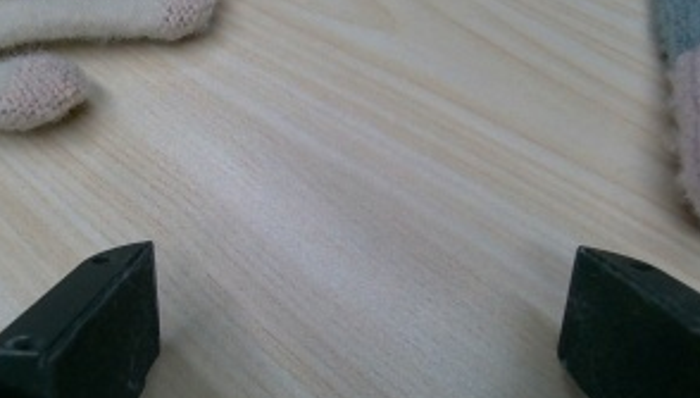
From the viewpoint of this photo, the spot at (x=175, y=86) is 14 centimetres away.
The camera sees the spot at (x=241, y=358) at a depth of 10 centimetres.
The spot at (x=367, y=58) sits 15 centimetres from the camera.
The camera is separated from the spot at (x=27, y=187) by 12 centimetres.
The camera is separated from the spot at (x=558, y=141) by 13 centimetres.
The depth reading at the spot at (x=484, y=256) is 12 centimetres.
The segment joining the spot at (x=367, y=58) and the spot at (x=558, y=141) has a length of 5 centimetres.
